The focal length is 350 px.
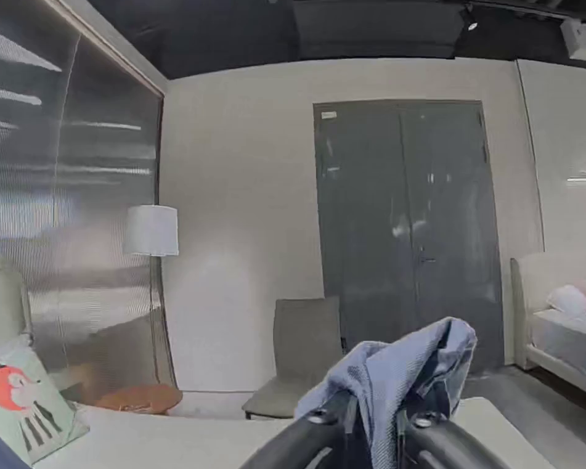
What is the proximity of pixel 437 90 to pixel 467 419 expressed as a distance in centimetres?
265.5

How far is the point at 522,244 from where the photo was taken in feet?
8.10

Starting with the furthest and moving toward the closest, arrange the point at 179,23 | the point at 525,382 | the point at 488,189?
the point at 179,23 > the point at 488,189 > the point at 525,382

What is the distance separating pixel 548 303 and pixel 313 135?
232.7 centimetres

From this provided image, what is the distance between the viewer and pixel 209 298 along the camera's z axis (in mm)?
2818

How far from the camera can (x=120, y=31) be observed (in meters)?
3.32

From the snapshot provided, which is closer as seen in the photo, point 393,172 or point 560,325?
point 560,325

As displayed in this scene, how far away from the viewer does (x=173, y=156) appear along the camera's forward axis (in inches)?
118.37

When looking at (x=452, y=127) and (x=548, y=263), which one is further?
(x=452, y=127)

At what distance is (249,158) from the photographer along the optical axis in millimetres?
2888

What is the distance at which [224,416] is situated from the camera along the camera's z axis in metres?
2.27

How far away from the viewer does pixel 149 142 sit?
288.6 cm

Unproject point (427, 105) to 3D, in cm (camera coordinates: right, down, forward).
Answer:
(109.1, -111.8, 269.0)

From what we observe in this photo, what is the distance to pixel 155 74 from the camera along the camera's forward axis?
2.84m

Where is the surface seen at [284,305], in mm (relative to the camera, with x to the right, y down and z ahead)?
(-52, 393, 1951)

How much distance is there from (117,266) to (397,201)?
7.111 ft

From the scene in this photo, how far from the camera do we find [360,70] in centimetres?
280.1

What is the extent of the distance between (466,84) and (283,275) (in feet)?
7.48

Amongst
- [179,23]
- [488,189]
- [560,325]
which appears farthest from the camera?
[179,23]

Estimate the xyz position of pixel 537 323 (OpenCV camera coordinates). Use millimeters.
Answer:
(1782, 679, 2095)

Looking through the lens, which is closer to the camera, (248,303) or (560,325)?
(560,325)

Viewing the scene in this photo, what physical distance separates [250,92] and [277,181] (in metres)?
0.86

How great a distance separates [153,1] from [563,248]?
15.460 feet
